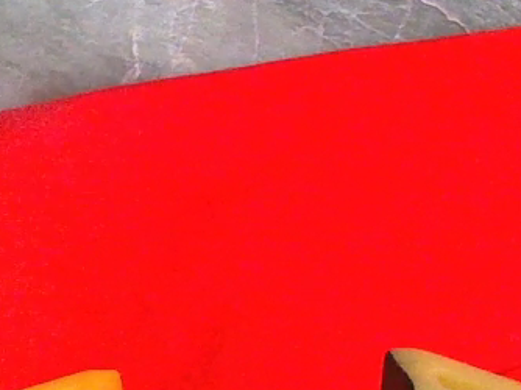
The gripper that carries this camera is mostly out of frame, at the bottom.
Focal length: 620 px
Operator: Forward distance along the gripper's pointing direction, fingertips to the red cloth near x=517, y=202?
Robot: 7.5 cm
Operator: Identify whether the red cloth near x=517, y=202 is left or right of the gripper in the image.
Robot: right
